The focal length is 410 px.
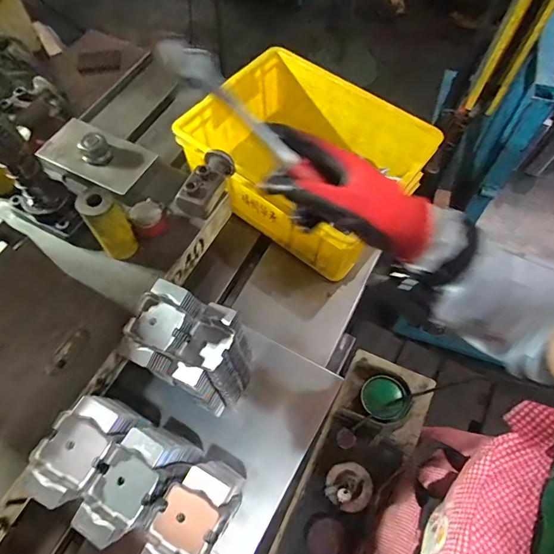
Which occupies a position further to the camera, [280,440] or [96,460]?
[280,440]

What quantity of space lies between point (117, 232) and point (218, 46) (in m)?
1.895

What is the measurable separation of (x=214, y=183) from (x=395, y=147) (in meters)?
0.337

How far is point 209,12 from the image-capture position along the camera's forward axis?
6.253 ft

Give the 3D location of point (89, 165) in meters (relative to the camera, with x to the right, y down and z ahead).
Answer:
(-0.255, -0.150, 0.561)

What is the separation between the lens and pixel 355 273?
2.134 ft

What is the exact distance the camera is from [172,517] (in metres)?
0.371

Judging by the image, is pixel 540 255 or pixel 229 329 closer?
pixel 229 329

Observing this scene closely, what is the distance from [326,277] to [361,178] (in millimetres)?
320

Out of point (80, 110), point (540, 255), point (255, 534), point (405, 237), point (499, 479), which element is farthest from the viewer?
point (540, 255)

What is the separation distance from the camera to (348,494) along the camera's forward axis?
612mm

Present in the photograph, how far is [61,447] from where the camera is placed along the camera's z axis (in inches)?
14.94

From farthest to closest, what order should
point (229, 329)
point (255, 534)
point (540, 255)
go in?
1. point (540, 255)
2. point (255, 534)
3. point (229, 329)

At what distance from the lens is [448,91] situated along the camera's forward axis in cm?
138.2

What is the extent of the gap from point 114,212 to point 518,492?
17.71 inches

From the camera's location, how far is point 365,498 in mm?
610

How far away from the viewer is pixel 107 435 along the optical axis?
0.383 meters

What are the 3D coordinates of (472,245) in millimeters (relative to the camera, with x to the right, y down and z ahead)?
(174, -28, 367)

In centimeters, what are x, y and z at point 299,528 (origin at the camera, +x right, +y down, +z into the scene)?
(3.5, 38.0, 62.7)

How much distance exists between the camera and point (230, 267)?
0.688 meters

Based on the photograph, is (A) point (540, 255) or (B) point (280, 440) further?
(A) point (540, 255)

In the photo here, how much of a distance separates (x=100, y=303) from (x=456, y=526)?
1.390 ft

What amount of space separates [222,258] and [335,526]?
1.435ft
